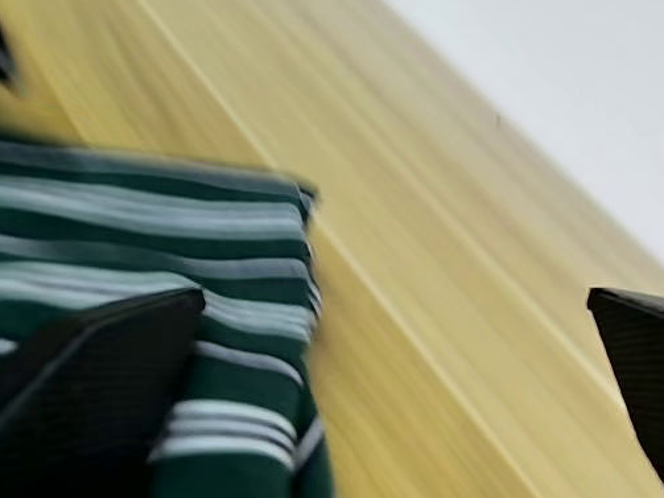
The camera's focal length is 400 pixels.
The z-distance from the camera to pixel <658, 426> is 6.8 centimetres.
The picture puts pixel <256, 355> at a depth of 10.4 centimetres.
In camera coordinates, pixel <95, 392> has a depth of 6.5 centimetres.
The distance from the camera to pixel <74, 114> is 16.6 centimetres.
